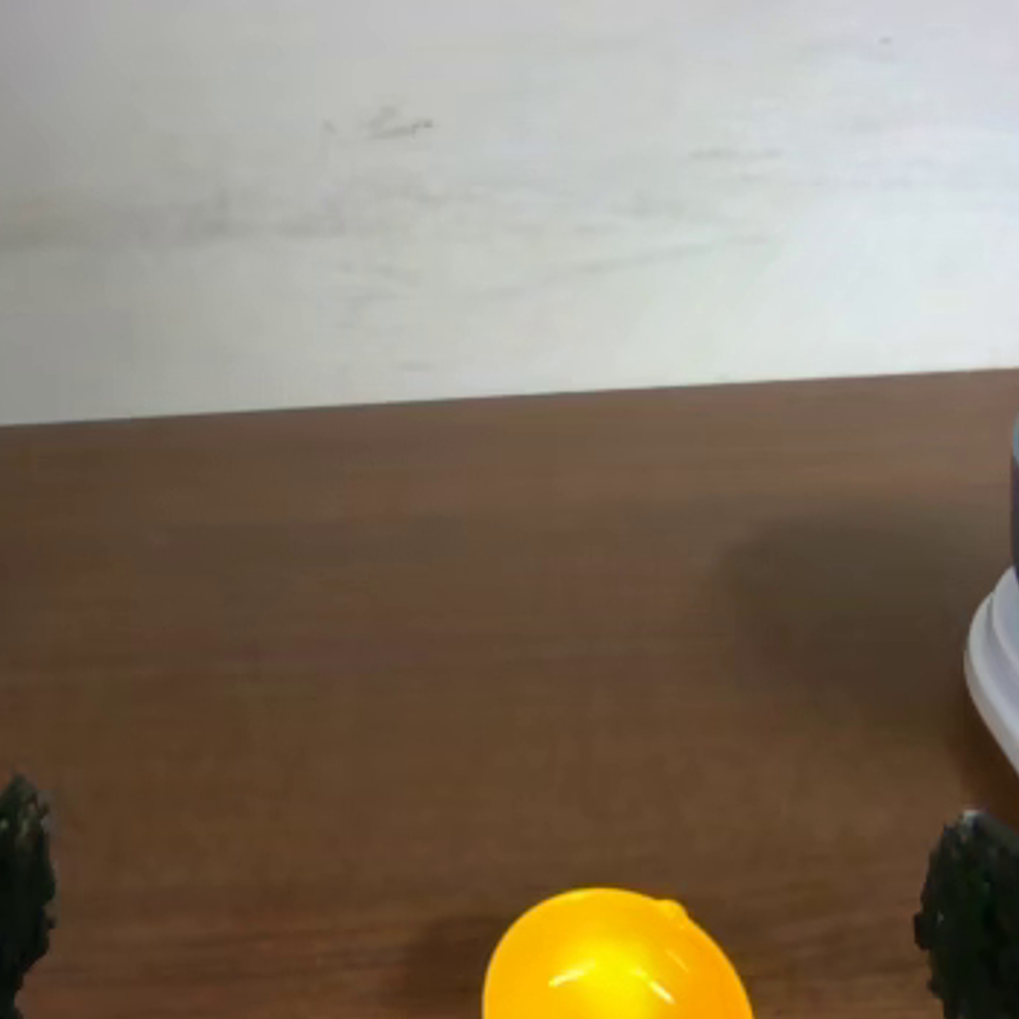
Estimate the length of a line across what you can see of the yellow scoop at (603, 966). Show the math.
Actual span ~ 6.0 cm
Endpoints: (489, 966), (730, 966)
Apparent span = 730 - 489 = 241 px
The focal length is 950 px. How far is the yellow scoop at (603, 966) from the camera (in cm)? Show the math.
Depth = focal length * actual span / apparent span = 950 * 6.0 / 241 = 23.7 cm
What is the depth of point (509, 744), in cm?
34.8
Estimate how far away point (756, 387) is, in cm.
61.8
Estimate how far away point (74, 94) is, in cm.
53.3
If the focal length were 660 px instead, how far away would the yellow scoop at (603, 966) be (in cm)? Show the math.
Depth = focal length * actual span / apparent span = 660 * 6.0 / 241 = 16.4 cm
